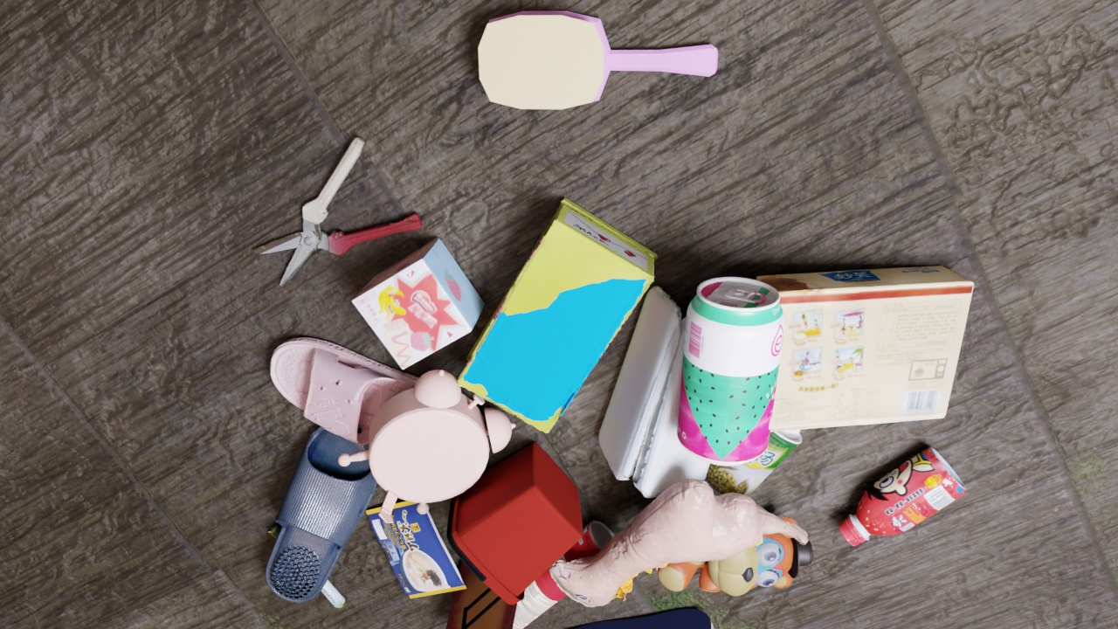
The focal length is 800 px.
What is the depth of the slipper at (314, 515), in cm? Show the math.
Edges: (352, 441), (282, 598)
Actual size parallel to the image plane ≈ 20.8 cm
Size in the image = sqrt((352 - 282)^2 + (598 - 441)^2) = 172 px
Distance from the camera = focal length * actual size / size in the image = 800 * 20.8 / 172 = 96.7 cm
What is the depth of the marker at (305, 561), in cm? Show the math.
Edges: (298, 528), (298, 602)
Actual size parallel to the image plane ≈ 9.7 cm
Size in the image = 602 - 528 = 74 px
Distance from the camera = focal length * actual size / size in the image = 800 * 9.7 / 74 = 104.9 cm
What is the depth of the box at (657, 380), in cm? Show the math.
Edges: (654, 286), (690, 479)
Actual size parallel to the image plane ≈ 20.9 cm
Size in the image = sqrt((690 - 654)^2 + (479 - 286)^2) = 196 px
Distance from the camera = focal length * actual size / size in the image = 800 * 20.9 / 196 = 85.3 cm
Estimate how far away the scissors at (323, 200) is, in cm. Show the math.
Edges: (254, 252), (421, 221)
Actual size parallel to the image plane ≈ 18.2 cm
Size in the image = sqrt((421 - 254)^2 + (252 - 221)^2) = 170 px
Distance from the camera = focal length * actual size / size in the image = 800 * 18.2 / 170 = 85.6 cm
